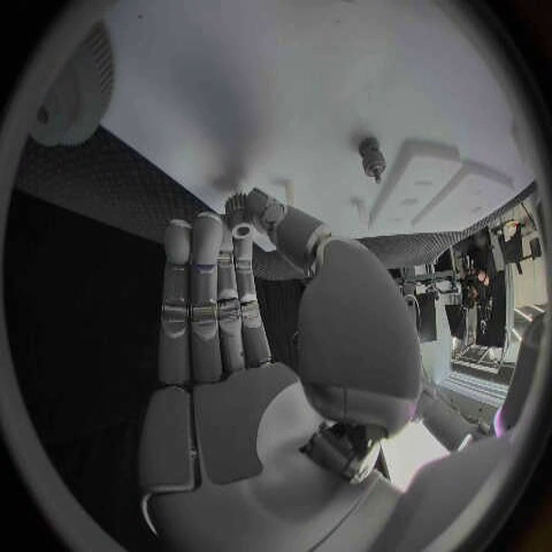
the camera and pixel (338,162) less than 4 cm apart? Answer yes or no. Answer: no
Which is nearest the camera out of the small dark peg and pixel (159,214)? Don't guess: give "N/A" if it isn't shown. Answer: the small dark peg
